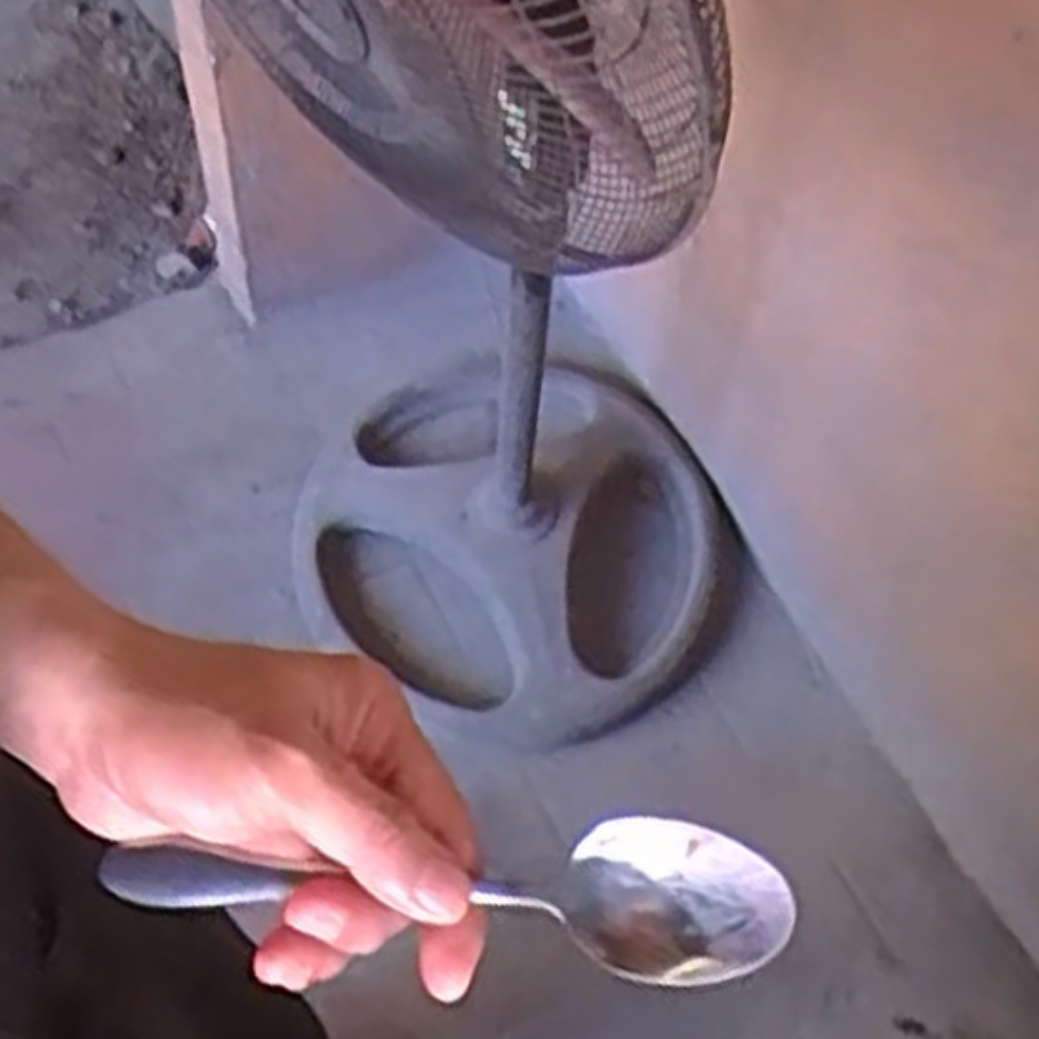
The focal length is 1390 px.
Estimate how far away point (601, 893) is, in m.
0.393
